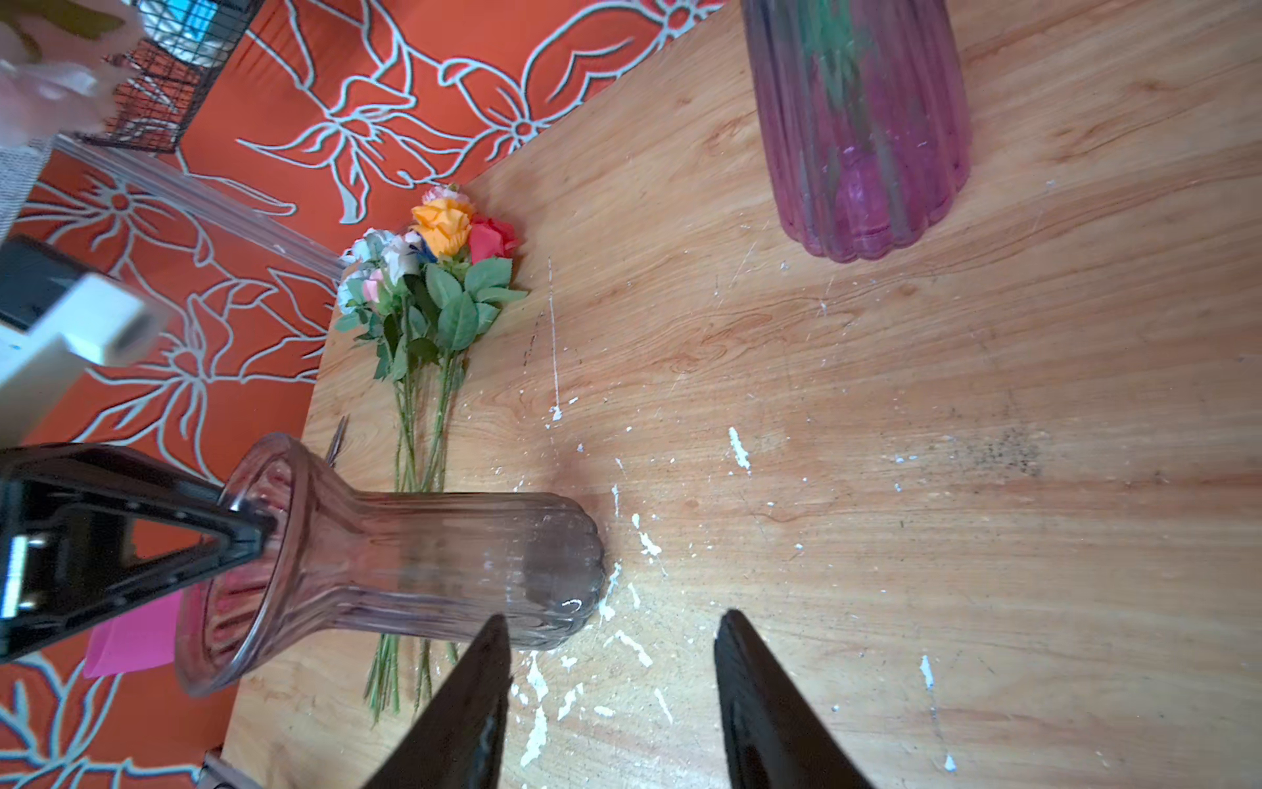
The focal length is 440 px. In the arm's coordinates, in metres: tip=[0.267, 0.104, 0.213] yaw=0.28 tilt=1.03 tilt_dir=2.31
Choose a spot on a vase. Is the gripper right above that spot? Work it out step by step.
Vase: pixel (852, 64)
Spot straight below the gripper: (826, 602)
Offset right in the picture ≈ 0.075 m
Offset up in the picture ≈ 0.201 m
Picture right, in the arm's axes = (cos(yaw), sin(yaw)) = (cos(0.28), sin(0.28)) = (0.961, 0.276)
Picture up, in the arm's axes = (-sin(yaw), cos(yaw)) = (-0.276, 0.961)
Move = offset right × picture right + offset up × picture up = 0.075 × (0.961, 0.276) + 0.201 × (-0.276, 0.961) = (0.017, 0.214) m
Target = tip + move = (0.267, 0.104) + (0.017, 0.214) = (0.284, 0.318) m
Distance to move = √(0.017² + 0.214²) = 0.215 m
Lined up (within 0.02 m)? 0.215 ≥ 0.02, so no
